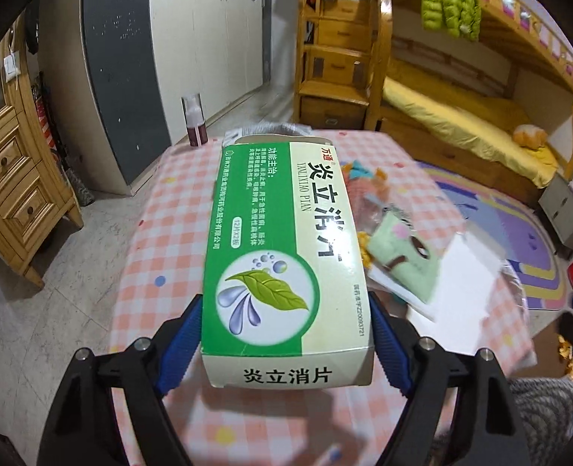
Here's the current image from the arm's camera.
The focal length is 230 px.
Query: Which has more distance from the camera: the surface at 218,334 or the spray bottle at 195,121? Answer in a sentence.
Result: Between the spray bottle at 195,121 and the surface at 218,334, the object deeper in the scene is the spray bottle at 195,121.
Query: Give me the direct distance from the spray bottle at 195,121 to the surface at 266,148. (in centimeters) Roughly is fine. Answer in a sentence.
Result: The distance from the spray bottle at 195,121 to the surface at 266,148 is 25 centimeters.
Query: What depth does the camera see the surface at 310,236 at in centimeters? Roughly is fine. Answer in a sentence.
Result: The z-distance from the camera to the surface at 310,236 is 12 centimeters.
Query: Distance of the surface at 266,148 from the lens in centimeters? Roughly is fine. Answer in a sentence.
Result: Looking through the camera, the surface at 266,148 is about 15 centimeters away.
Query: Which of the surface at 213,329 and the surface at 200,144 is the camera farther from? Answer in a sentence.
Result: Ranking the surface at 213,329 and the surface at 200,144 by depth, the farther comes out as the surface at 200,144.
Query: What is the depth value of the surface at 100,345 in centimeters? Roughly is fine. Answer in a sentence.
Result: The camera is separated from the surface at 100,345 by 47 centimeters.
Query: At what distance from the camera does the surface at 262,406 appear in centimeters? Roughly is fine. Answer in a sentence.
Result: The camera sees the surface at 262,406 at a depth of 12 centimeters.
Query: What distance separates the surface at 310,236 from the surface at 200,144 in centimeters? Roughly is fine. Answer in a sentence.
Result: The segment joining the surface at 310,236 and the surface at 200,144 has a length of 33 centimeters.
